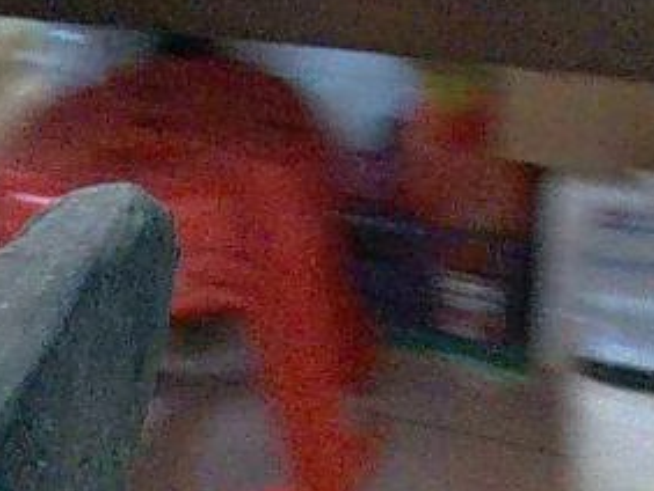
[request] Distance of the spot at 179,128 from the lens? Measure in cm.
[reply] Roughly 86.6 centimetres
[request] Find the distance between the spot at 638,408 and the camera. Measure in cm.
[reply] Roughly 88.4 centimetres
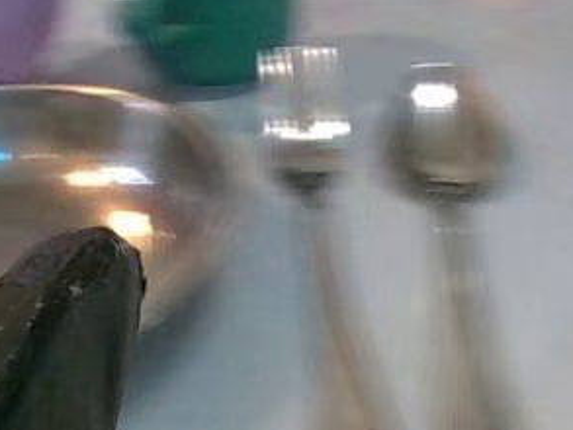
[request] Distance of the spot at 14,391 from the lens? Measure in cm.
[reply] Roughly 6.5 centimetres
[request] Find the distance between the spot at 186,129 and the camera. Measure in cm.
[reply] Roughly 24.8 centimetres
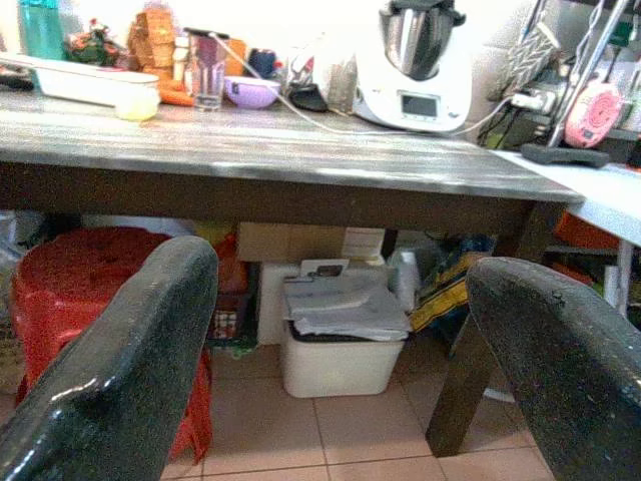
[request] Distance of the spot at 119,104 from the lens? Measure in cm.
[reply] Roughly 67.7 centimetres
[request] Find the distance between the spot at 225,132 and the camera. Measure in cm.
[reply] Roughly 70.6 centimetres
